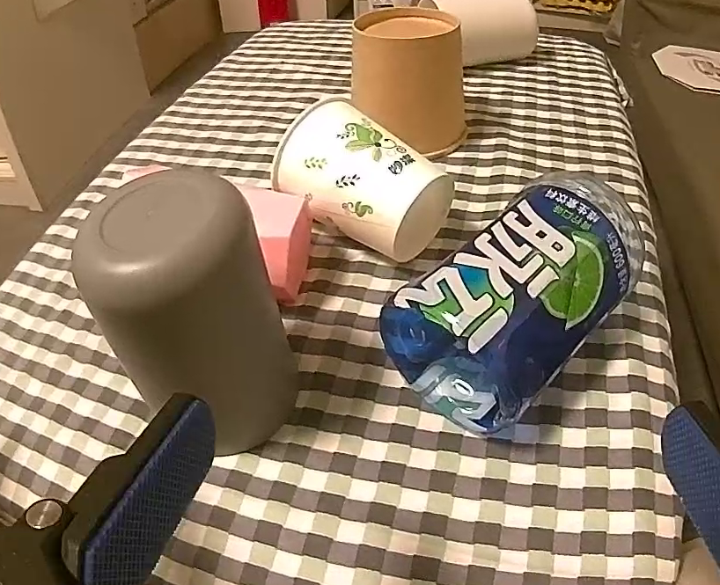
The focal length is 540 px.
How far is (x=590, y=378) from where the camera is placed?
228 mm

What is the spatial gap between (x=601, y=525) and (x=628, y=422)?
50mm

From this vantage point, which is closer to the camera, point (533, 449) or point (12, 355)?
point (533, 449)

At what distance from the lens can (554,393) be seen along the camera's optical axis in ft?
0.742

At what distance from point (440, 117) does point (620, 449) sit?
24.4cm

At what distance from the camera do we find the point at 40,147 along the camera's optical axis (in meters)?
1.216

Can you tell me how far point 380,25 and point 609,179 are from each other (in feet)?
0.635

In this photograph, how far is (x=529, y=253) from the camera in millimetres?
198

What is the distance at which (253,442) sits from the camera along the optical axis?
0.219m

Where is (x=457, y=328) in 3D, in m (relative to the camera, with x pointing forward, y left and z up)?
(0.177, -0.032, -0.012)

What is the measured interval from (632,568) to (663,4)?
3.914ft

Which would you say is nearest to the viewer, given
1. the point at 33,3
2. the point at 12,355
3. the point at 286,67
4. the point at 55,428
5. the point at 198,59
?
the point at 55,428

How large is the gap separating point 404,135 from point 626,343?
200 mm

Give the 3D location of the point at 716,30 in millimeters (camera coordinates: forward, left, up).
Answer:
(921, -787, 586)

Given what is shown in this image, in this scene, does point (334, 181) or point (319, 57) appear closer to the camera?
point (334, 181)

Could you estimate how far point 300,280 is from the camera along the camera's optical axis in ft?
0.927

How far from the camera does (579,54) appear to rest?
0.488 meters

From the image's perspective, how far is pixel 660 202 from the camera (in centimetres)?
80.6

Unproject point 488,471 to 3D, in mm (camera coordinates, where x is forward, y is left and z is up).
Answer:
(207, -50, -73)

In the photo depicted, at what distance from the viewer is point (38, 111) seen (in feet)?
3.865

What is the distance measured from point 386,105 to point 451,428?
0.217m

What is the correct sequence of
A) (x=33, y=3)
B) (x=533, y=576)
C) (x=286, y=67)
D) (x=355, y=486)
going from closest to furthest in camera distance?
1. (x=533, y=576)
2. (x=355, y=486)
3. (x=286, y=67)
4. (x=33, y=3)
